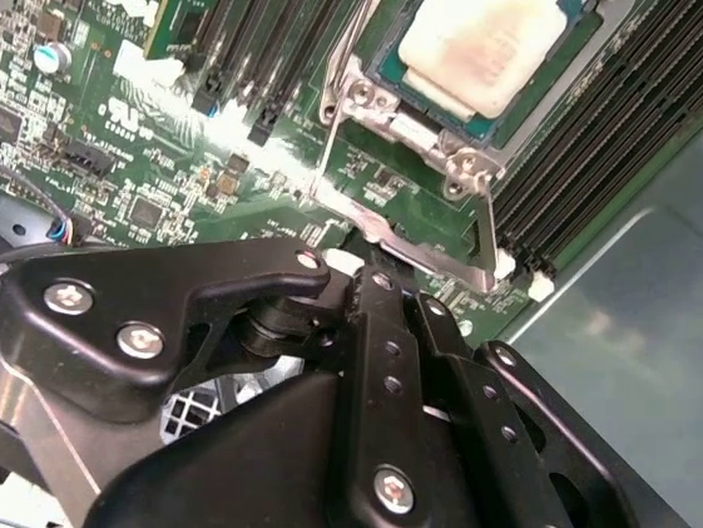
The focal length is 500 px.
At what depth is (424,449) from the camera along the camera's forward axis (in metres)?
0.07

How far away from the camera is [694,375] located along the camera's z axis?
158 mm

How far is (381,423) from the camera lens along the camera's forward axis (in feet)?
0.24

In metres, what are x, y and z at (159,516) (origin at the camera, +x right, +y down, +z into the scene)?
(-0.020, 0.027, 0.051)

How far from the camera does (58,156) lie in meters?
0.19

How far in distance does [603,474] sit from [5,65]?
21.6 cm

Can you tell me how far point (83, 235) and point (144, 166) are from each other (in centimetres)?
4.4

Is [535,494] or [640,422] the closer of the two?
[535,494]

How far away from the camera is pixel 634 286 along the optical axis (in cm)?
18.1

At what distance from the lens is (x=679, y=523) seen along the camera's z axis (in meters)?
0.09

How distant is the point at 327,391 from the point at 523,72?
0.13m

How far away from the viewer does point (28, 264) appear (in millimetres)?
70

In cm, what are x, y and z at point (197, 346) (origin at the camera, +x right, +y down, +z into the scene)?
(-2.9, 1.6, 9.3)

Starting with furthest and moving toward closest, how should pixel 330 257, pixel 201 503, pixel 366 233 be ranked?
1. pixel 366 233
2. pixel 330 257
3. pixel 201 503

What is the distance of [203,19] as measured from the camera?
0.16 metres

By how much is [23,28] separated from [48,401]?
15.8 centimetres

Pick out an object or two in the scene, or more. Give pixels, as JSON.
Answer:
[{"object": "cpu cover", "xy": [415, 248]}]

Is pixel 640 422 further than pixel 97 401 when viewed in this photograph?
Yes
